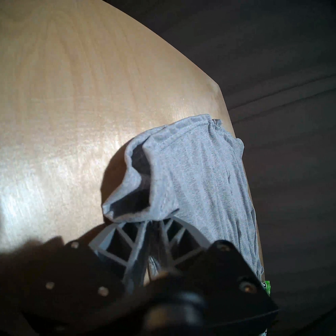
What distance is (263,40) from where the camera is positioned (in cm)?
79.0

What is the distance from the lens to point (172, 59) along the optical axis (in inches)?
9.02

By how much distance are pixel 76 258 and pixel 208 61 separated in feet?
3.84

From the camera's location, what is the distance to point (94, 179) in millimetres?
90

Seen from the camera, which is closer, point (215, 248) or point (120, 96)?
point (215, 248)

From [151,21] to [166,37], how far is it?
0.661 feet

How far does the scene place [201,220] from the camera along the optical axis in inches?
6.80

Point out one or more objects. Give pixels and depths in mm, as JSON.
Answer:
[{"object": "grey shorts", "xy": [193, 169], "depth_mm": 189}]

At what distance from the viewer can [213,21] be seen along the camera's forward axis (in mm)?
875

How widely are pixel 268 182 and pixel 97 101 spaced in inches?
43.22

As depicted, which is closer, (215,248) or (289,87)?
(215,248)

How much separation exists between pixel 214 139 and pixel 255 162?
0.84 m

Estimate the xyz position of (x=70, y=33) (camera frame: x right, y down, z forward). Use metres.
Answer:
(-0.066, -0.093, 0.092)

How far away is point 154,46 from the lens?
0.19m

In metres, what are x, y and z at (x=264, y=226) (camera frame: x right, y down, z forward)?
(0.625, 0.373, 1.027)

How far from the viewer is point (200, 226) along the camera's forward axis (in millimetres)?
165

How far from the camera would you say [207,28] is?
90.5cm

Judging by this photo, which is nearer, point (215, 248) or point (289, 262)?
point (215, 248)
